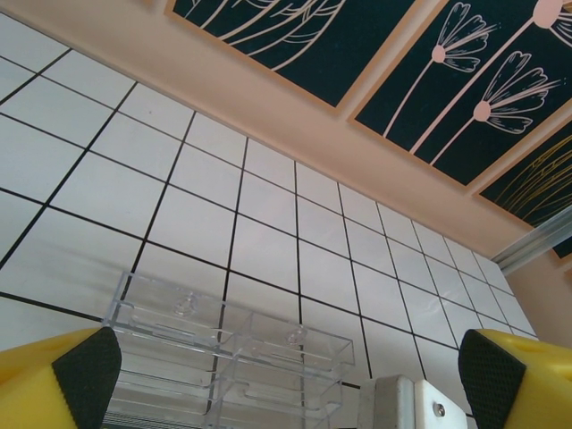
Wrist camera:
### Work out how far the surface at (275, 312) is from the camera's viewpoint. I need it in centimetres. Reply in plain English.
The surface at (275, 312) has a depth from the camera of 41.3 centimetres.

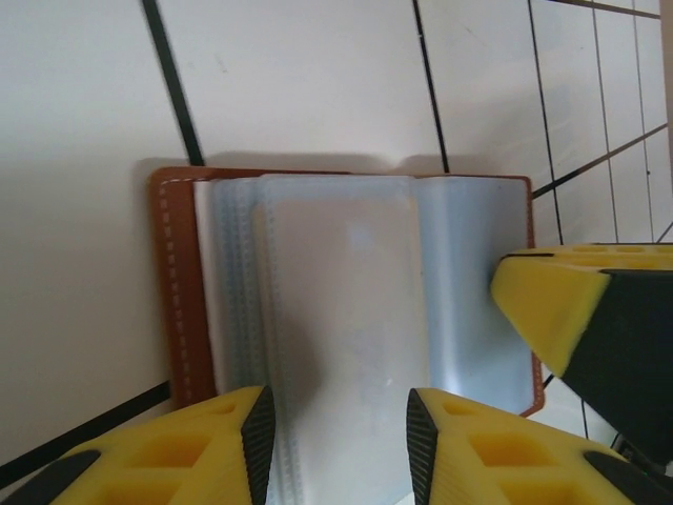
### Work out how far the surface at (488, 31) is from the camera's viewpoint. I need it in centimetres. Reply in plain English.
The surface at (488, 31) has a depth from the camera of 18.5 centimetres.

